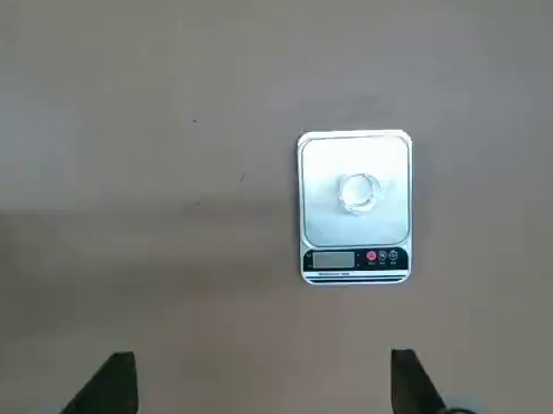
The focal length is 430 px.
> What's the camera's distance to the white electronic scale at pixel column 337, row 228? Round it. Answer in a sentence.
The scene depth at the white electronic scale at pixel column 337, row 228 is 0.56 meters.
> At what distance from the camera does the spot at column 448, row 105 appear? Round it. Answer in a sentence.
Along the camera's viewing axis, the spot at column 448, row 105 is 0.56 meters out.
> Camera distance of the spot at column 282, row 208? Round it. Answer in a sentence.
In camera coordinates, the spot at column 282, row 208 has a depth of 0.59 meters.
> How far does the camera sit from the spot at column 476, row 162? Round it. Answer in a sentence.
Seen from the camera, the spot at column 476, row 162 lies at a depth of 0.56 meters.
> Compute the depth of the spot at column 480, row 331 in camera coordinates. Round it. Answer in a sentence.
Measured from the camera, the spot at column 480, row 331 is 0.59 meters away.
